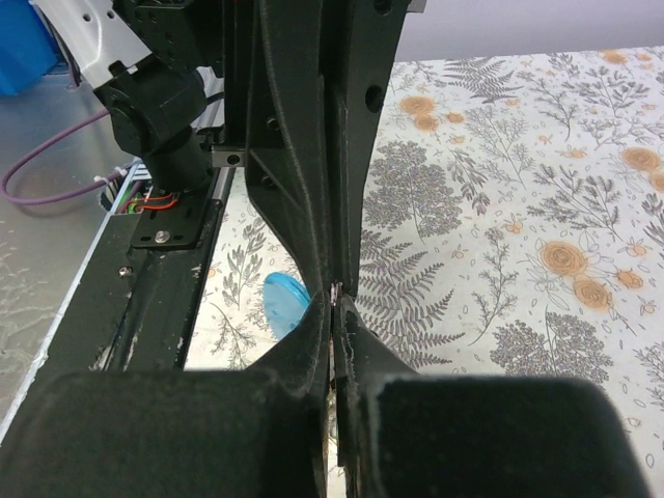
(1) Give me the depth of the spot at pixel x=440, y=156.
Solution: 47 centimetres
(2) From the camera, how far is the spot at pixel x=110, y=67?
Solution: 33 centimetres
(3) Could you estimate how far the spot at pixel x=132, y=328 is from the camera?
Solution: 36 centimetres
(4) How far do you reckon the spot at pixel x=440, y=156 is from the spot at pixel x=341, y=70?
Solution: 35 centimetres
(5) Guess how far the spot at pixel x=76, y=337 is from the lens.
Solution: 36 centimetres
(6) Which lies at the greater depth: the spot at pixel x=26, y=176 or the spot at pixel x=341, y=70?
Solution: The spot at pixel x=26, y=176
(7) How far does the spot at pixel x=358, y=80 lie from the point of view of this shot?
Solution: 15 centimetres
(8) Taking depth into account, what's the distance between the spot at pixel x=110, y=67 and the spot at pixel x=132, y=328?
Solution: 22 centimetres
